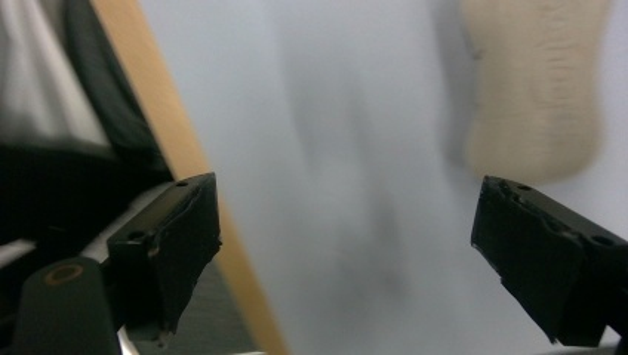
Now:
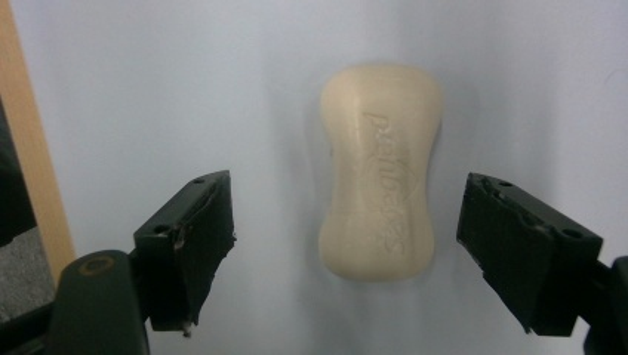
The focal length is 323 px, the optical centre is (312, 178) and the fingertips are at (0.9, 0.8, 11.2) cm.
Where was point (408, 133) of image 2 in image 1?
[586, 9]
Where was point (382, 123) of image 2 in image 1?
[553, 4]
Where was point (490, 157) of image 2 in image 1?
out of view
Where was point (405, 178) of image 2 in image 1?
[582, 64]
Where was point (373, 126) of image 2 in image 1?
[540, 8]
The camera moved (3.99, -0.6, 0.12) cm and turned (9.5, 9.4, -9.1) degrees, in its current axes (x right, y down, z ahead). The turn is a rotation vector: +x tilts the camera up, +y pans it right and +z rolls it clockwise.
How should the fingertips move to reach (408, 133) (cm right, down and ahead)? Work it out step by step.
Match in image 1: (586, 9)
Lens distortion: small
Corrected for the turn = (586, 9) rotated by (-9.5, -9.4, 9.1) degrees = (509, 120)
Disparity in x = 509 - 408 = 101 px
Pixels from centre = 509 - 312 = 197 px
Depth = (focal length · move right - pixels from centre · move ahead) / disparity = (323 · 3.99 - 197 · 0.12) / 101 = (1288.77 - 23.64) / 101 = 1265.13 / 101 = 12.5 cm
Right of the camera = (x - centre x) · depth / focal length = (408 - 312) · 12.5 / 323 = 3.7 cm
Down from the camera = (y - centre y) · depth / focal length = (133 - 178) · 12.5 / 323 = -1.7 cm
From the fingertips = (right, down, depth) - fingertips = (3.7, -1.7, 12.5) - (0.9, 0.8, 11.2) = (2.8, -2.5, 1.3) cm
If I closed now, would that point be between the fingertips? no
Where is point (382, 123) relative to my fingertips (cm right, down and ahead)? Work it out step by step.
Match in image 1: (553, 4)
Lens distortion: small
Corrected for the turn = (553, 4) rotated by (-9.5, -9.4, 9.1) degrees = (484, 110)
Disparity in x = 484 - 382 = 102 px
Pixels from centre = 484 - 312 = 172 px
Depth = (focal length · move right - pixels from centre · move ahead) / disparity = (323 · 3.99 - 172 · 0.12) / 102 = (1288.77 - 20.64) / 102 = 1268.13 / 102 = 12.4 cm
Right of the camera = (x - centre x) · depth / focal length = (382 - 312) · 12.4 / 323 = 2.7 cm
Down from the camera = (y - centre y) · depth / focal length = (123 - 178) · 12.4 / 323 = -2.1 cm
From the fingertips = (right, down, depth) - fingertips = (2.7, -2.1, 12.4) - (0.9, 0.8, 11.2) = (1.8, -2.9, 1.2) cm
If I closed now, would that point be between the fingertips? no
